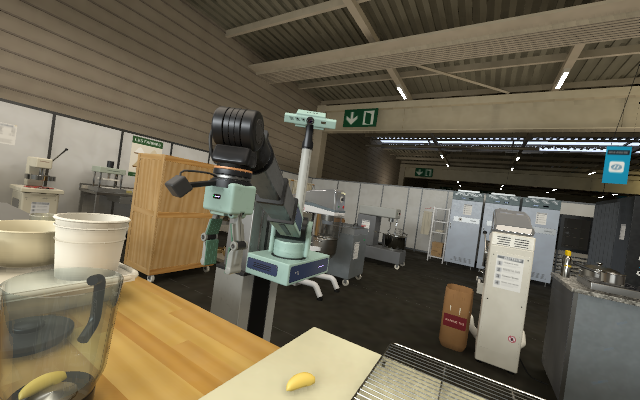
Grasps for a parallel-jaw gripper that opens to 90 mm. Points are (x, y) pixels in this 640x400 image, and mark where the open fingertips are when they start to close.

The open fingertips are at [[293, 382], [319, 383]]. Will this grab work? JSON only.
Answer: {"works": false, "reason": "finger_hits_object"}

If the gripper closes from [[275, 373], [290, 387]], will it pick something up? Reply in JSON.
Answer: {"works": false, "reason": "finger_hits_object"}

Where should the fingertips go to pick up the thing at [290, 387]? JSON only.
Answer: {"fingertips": [[281, 391], [316, 377]]}

